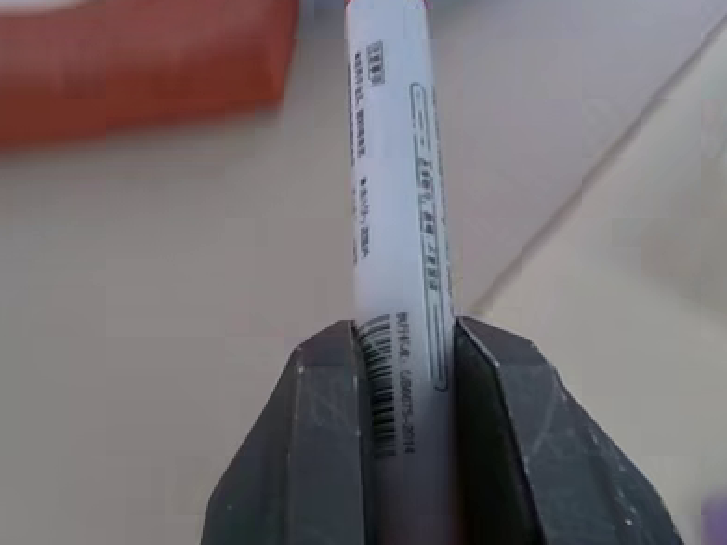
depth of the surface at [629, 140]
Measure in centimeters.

32 centimeters.

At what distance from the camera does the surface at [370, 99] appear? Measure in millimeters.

107 millimeters.

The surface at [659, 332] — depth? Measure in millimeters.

I'd estimate 248 millimeters.

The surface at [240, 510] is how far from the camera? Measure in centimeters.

Its depth is about 6 centimeters.

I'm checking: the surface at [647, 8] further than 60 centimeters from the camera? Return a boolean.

false

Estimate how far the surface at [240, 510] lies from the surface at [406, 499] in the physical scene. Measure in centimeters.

Roughly 2 centimeters in a straight line.

